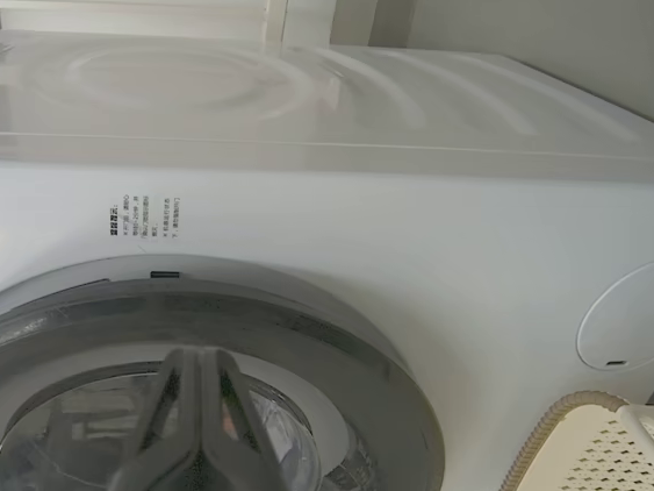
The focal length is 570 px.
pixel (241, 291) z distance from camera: 33.1cm
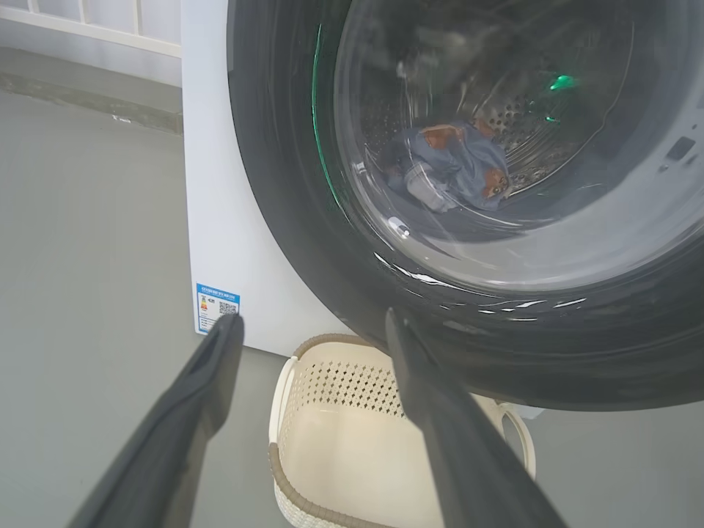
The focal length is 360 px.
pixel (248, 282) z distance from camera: 49.1cm
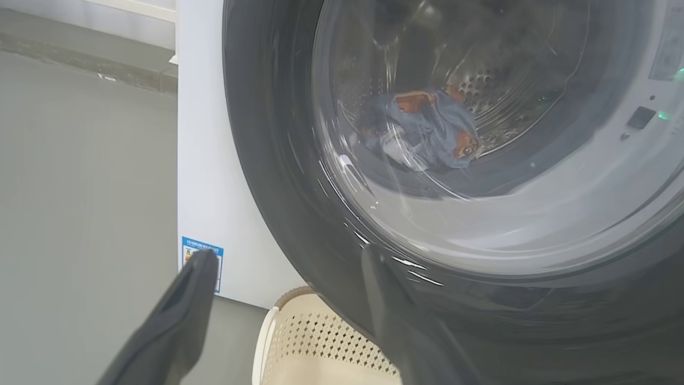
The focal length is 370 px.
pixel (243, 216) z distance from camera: 49.6cm
